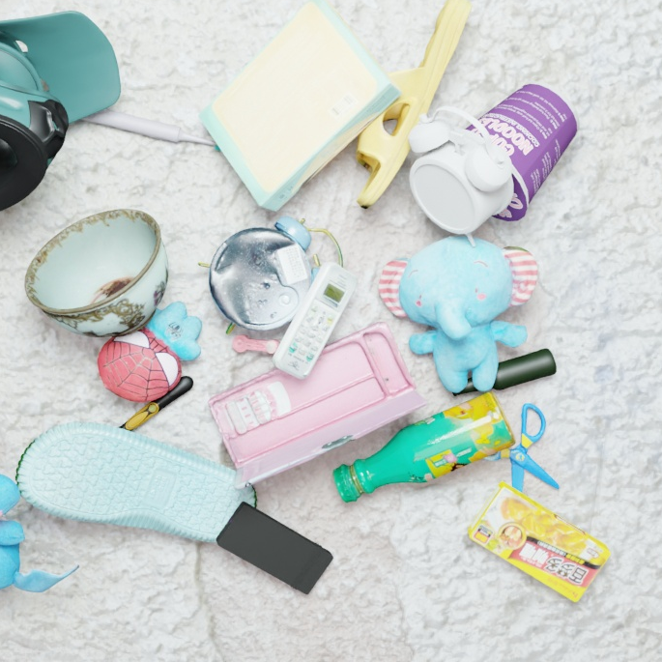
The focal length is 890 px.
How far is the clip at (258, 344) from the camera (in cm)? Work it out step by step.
Edges: (231, 343), (278, 345)
Actual span ≈ 5.5 cm
Apparent span = sqrt((278 - 231)^2 + (345 - 343)^2) = 47 px
Distance = focal length * actual span / apparent span = 890 * 5.5 / 47 = 104.1 cm
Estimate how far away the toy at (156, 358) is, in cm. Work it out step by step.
Edges: (103, 383), (201, 322)
Actual span ≈ 13.4 cm
Apparent span = sqrt((201 - 103)^2 + (383 - 322)^2) = 115 px
Distance = focal length * actual span / apparent span = 890 * 13.4 / 115 = 103.7 cm
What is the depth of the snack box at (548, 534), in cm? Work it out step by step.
Edges: (484, 508), (595, 577)
Actual span ≈ 15.4 cm
Apparent span = sqrt((595 - 484)^2 + (577 - 508)^2) = 131 px
Distance = focal length * actual span / apparent span = 890 * 15.4 / 131 = 104.6 cm
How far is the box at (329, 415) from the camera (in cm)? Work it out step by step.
Edges: (222, 443), (404, 360)
Actual span ≈ 22.4 cm
Apparent span = sqrt((404 - 222)^2 + (443 - 360)^2) = 200 px
Distance = focal length * actual span / apparent span = 890 * 22.4 / 200 = 99.7 cm
